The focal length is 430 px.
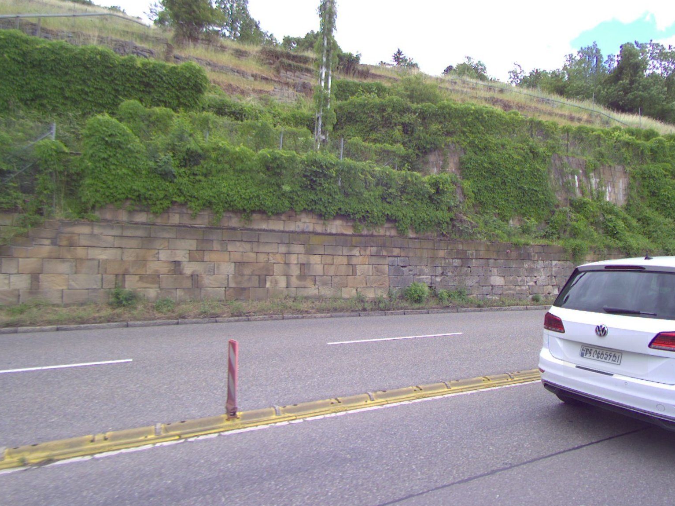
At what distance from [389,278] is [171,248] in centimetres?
592

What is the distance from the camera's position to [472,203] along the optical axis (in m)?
16.4

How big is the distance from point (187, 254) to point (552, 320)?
29.2ft

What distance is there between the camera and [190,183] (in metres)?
10.8

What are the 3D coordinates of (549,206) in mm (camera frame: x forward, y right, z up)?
(17153, 8633, 1819)

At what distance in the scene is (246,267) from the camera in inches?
434

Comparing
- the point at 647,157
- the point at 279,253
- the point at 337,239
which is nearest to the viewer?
the point at 279,253

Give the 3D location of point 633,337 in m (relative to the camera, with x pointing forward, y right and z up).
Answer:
(2.78, 1.99, -0.54)

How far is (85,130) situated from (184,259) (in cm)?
337

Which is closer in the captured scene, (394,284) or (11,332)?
(11,332)

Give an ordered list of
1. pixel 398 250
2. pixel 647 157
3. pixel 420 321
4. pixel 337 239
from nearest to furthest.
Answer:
1. pixel 420 321
2. pixel 337 239
3. pixel 398 250
4. pixel 647 157

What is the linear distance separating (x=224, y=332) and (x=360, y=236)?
5287mm

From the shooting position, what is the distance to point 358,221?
12818 mm

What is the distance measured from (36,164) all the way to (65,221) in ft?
5.37

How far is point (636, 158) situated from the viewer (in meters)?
19.9

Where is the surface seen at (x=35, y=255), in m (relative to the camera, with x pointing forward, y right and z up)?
(9.12, -6.04, -0.05)

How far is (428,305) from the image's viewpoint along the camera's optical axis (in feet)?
40.5

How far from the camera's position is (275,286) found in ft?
36.9

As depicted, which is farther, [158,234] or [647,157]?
[647,157]

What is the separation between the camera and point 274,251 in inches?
446

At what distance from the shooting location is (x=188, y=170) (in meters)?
10.9

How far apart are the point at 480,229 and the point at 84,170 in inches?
462

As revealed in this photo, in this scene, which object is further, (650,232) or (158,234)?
(650,232)
